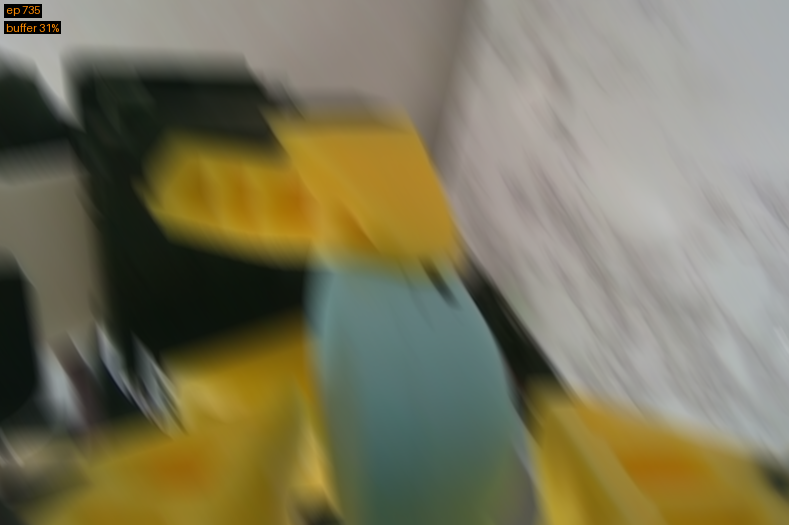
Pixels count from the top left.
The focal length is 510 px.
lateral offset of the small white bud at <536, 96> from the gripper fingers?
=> right: 10.9 centimeters
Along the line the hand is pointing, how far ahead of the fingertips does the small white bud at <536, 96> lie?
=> 41.8 centimeters
